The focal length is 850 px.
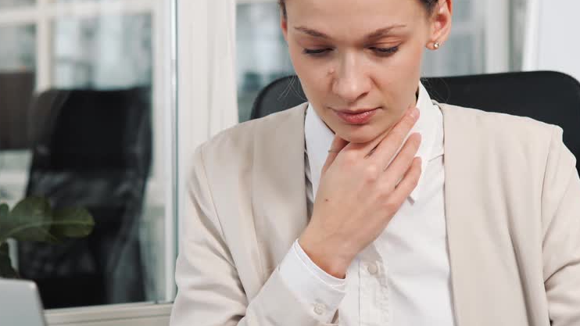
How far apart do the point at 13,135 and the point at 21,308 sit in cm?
150

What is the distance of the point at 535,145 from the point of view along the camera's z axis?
1139mm

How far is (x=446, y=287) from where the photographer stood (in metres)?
1.11

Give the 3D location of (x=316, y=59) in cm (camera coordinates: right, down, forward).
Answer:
(3, -13, 104)

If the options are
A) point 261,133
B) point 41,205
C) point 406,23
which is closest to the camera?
point 406,23

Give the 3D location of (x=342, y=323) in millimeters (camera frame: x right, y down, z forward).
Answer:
(68, 205, 1099)

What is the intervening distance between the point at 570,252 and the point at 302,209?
350mm

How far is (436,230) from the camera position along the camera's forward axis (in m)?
1.13

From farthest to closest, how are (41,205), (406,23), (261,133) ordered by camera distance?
(41,205), (261,133), (406,23)

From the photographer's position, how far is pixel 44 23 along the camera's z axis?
2038 mm

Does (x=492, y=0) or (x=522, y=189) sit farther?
(x=492, y=0)

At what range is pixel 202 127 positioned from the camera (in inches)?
80.0

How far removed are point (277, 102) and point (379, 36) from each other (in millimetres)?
402

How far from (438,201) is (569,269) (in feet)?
0.62

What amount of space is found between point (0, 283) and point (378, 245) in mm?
625

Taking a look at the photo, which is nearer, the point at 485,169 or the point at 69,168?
the point at 485,169

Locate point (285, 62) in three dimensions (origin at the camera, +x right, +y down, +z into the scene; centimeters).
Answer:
(-1, -29, 241)

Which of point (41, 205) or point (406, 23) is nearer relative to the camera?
point (406, 23)

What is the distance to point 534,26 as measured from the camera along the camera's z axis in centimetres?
180

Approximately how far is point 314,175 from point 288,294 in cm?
24

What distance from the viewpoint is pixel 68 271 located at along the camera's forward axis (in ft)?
6.70

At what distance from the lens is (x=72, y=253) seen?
2.05 m

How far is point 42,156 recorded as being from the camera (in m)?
2.04
